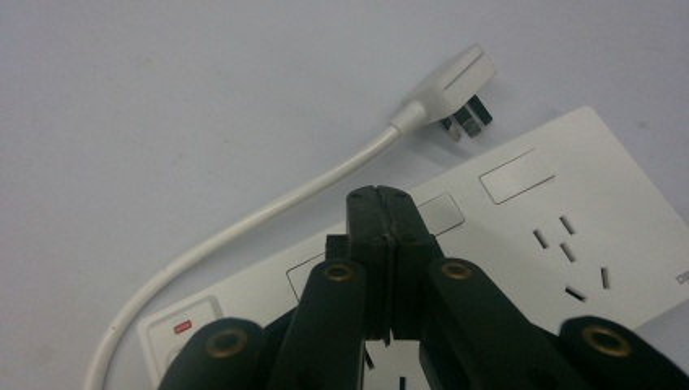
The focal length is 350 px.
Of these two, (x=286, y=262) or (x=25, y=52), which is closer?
(x=286, y=262)

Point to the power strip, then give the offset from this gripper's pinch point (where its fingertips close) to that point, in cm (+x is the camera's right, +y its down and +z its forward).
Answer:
(567, 212), offset (8.1, -0.2, 2.8)

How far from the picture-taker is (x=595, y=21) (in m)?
0.20

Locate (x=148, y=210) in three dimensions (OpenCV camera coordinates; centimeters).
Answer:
(-9.8, 0.7, 17.7)

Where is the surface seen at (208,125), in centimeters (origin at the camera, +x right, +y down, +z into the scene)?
(-7.2, -3.8, 18.9)

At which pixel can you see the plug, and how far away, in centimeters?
(450, 90), 15.0 centimeters

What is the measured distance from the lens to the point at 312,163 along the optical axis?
180mm

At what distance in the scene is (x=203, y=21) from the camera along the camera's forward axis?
0.691 feet

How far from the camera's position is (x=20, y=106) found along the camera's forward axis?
0.652ft

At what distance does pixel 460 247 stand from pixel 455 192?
0.02m

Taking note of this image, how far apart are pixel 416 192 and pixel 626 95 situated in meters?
0.13

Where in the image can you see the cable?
(268, 212)

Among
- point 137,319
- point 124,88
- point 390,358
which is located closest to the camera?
point 390,358

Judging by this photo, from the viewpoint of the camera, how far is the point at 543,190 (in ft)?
0.47

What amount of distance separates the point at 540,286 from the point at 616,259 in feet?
0.11

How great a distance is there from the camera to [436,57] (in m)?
0.20

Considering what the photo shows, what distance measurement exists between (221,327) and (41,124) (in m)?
0.21

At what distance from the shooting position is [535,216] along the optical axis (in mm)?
141

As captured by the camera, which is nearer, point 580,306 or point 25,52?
point 580,306

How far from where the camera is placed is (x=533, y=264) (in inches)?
5.34
